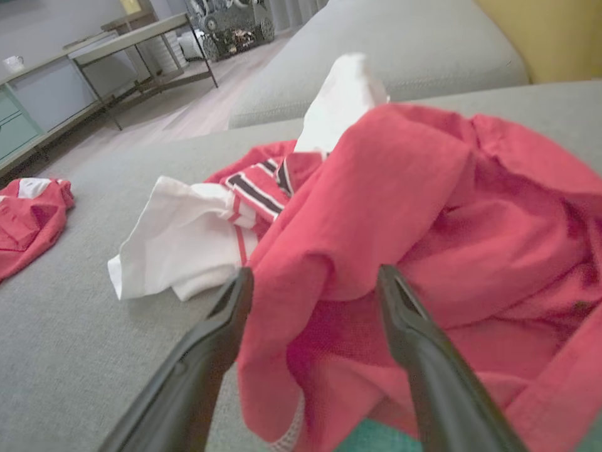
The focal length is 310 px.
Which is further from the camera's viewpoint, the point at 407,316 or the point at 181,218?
the point at 181,218

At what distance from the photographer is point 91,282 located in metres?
0.259

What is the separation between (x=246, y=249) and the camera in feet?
0.621

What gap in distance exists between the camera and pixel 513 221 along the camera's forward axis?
0.445 ft

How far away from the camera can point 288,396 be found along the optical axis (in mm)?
115

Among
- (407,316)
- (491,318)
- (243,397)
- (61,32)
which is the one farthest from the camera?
(61,32)

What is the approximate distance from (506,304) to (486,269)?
0.066 ft

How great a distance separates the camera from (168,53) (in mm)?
3023

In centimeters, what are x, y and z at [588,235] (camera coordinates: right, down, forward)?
(12.3, 0.4, 12.5)

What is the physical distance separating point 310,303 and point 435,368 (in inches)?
2.12

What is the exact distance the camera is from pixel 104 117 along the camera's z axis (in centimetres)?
257.1

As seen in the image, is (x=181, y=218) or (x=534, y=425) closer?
(x=534, y=425)

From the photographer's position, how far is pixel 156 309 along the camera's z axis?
212 mm

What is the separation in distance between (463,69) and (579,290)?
488mm

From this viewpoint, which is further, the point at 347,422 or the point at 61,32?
the point at 61,32

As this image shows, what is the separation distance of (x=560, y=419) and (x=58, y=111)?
270.3cm

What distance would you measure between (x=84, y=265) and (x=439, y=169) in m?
0.300

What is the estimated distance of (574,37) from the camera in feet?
1.335

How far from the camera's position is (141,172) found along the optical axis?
410mm

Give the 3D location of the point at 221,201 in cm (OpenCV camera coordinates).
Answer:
(-4.7, -1.4, 18.8)

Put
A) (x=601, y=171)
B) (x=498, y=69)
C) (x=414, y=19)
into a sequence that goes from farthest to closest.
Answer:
1. (x=414, y=19)
2. (x=498, y=69)
3. (x=601, y=171)

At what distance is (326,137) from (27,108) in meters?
2.446

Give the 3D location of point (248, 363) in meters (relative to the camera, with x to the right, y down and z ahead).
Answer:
(-0.019, 0.049, 0.107)
